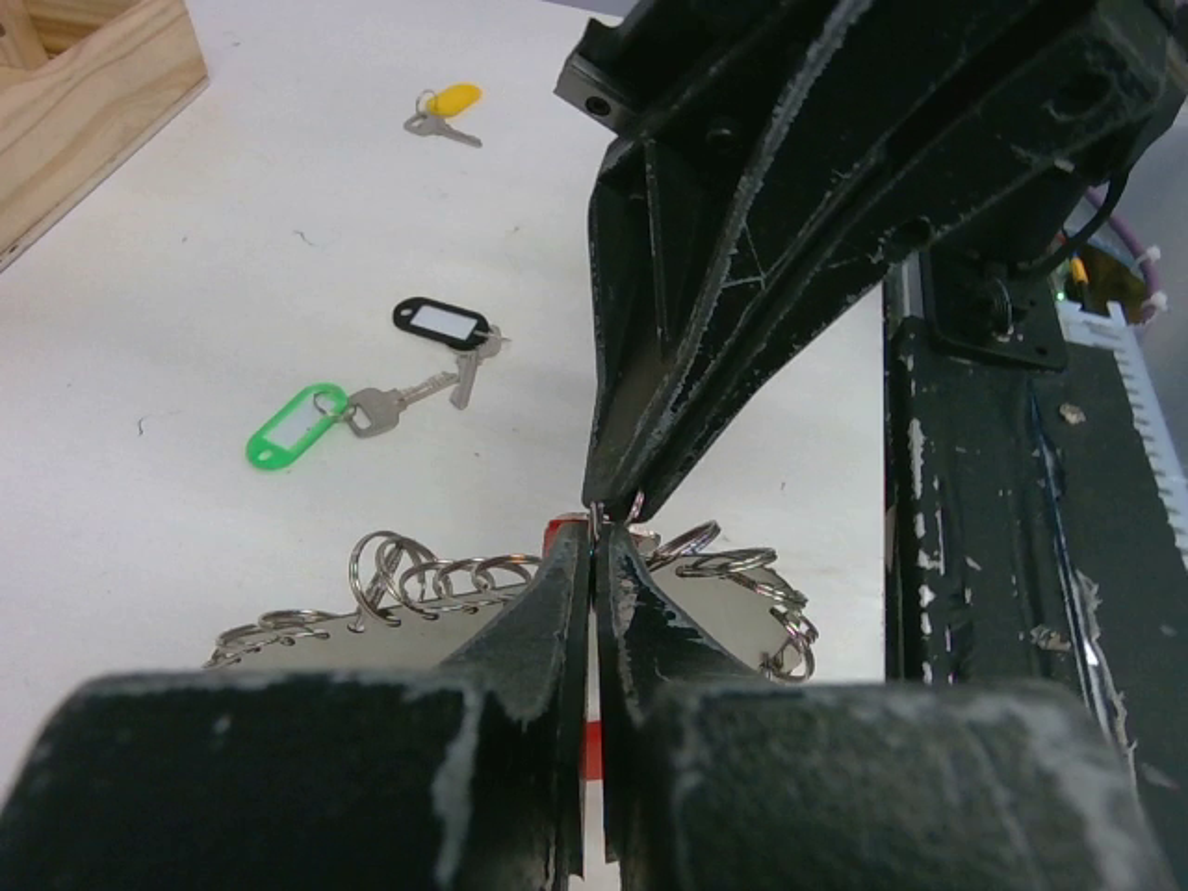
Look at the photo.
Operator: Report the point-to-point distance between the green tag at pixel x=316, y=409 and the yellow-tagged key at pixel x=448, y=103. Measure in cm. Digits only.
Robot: 28
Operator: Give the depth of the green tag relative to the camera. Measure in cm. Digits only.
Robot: 31
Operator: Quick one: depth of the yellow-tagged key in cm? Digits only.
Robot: 48
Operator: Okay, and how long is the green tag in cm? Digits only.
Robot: 5
